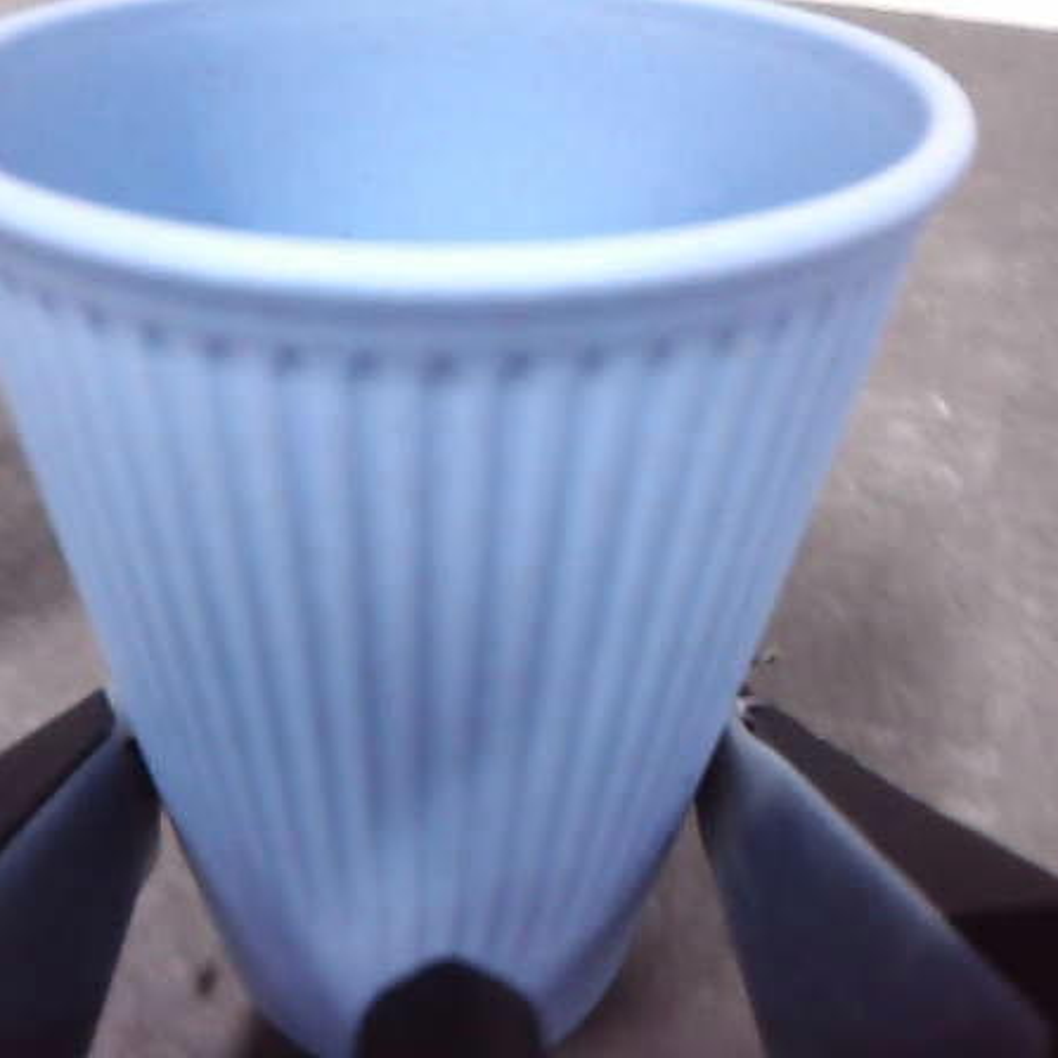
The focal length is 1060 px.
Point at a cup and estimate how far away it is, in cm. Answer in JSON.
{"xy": [431, 311], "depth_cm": 5.3}
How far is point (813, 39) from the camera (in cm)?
8.8
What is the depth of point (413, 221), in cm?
11.7
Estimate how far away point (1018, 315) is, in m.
0.286
